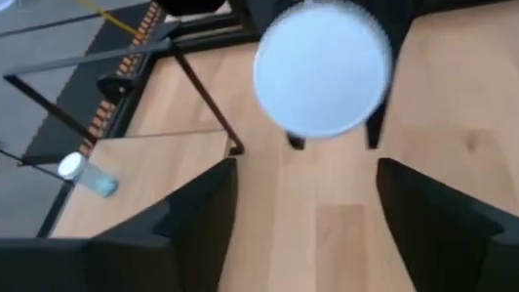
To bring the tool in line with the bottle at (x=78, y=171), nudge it left.
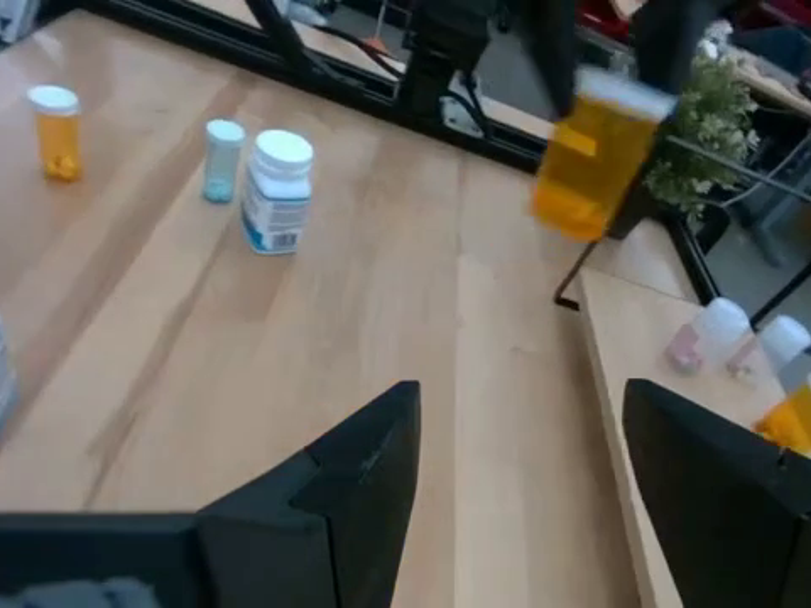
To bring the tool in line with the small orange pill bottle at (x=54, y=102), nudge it left.
